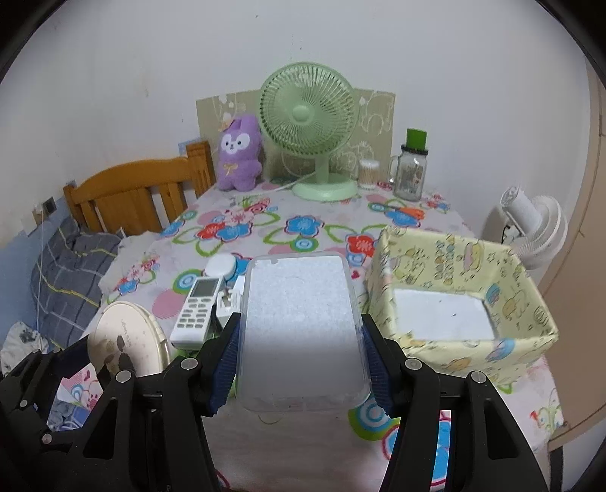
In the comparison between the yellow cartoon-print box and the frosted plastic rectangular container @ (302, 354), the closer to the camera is the frosted plastic rectangular container.
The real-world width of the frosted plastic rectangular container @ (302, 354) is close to 2.2 in.
